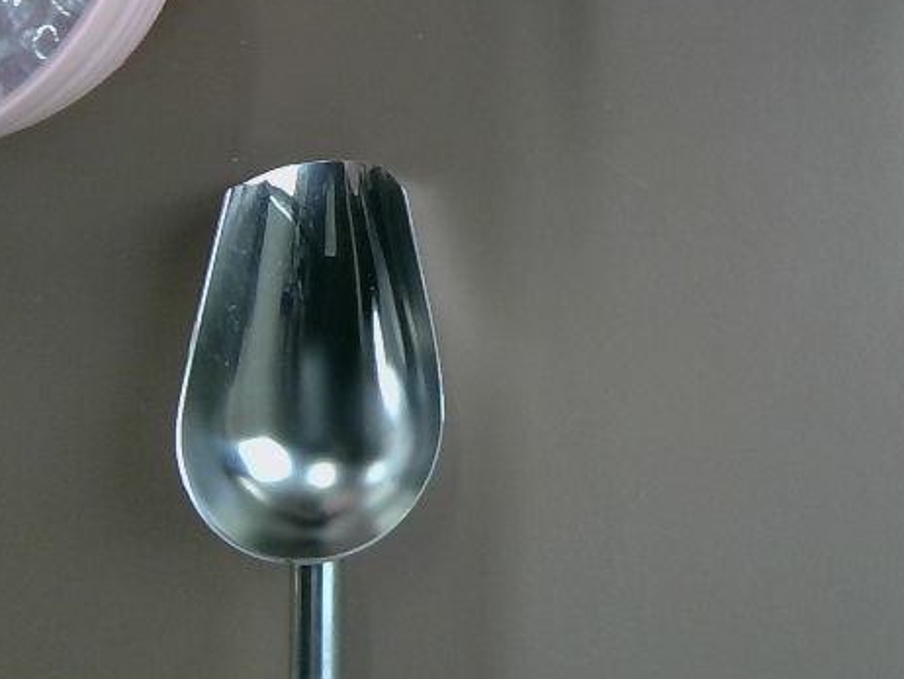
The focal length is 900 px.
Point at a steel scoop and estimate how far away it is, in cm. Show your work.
Location: (312, 366)
Endpoints: (178, 405), (438, 448)
Span in pixels = √((438 - 178)² + (448 - 405)²) = 264 px
Real span ≈ 9.6 cm
Distance from the camera = focal length · real span / span in pixels = 900 · 9.6 / 264 = 32.7 cm
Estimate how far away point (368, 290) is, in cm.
33.9
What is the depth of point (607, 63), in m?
0.356
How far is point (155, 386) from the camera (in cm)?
36.4
